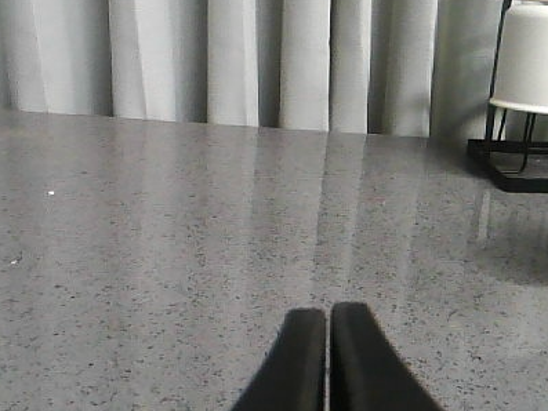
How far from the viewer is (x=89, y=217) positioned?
50.9 cm

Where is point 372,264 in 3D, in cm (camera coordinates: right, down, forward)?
(6.5, 3.9, 44.8)

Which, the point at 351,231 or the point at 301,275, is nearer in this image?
the point at 301,275

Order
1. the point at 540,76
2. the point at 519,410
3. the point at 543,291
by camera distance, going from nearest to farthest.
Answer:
the point at 519,410 < the point at 543,291 < the point at 540,76

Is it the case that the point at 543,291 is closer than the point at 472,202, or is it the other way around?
the point at 543,291

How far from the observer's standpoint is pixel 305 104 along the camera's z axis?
76.0 centimetres

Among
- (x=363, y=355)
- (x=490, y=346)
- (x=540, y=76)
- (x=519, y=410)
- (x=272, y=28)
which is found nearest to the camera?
(x=363, y=355)

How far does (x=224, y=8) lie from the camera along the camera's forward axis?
0.73m

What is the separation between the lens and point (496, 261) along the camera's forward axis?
45.7 cm

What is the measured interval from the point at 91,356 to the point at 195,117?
1.598 feet

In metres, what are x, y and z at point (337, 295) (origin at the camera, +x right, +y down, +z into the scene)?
(0.038, 0.054, 0.404)

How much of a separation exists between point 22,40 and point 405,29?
1.362ft

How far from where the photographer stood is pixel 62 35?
0.77 meters

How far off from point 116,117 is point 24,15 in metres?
0.14

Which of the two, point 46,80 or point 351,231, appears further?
point 46,80

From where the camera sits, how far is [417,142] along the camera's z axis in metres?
0.74

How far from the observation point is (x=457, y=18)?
0.75 meters

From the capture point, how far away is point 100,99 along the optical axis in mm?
791

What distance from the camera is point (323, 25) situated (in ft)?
2.40

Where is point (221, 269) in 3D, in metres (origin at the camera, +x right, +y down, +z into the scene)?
(-0.033, 0.040, 0.432)

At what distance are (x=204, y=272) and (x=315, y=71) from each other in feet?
1.25

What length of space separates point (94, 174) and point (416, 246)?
286 millimetres

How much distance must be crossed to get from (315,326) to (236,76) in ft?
2.19
